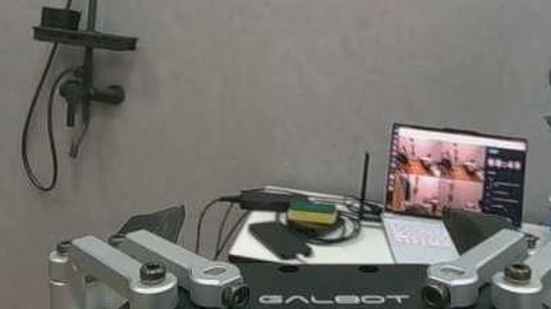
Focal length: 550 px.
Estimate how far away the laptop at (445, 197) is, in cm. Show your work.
True size ≈ 34.8 cm
Opposite edges: (387, 192), (522, 205)
Size in the image = sqrt((522 - 387)^2 + (205 - 192)^2) = 136 px
Depth = focal length * true size / size in the image = 550 * 34.8 / 136 = 140.7 cm
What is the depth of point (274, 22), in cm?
159.9
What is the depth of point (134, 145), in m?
1.69
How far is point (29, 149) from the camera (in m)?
1.73
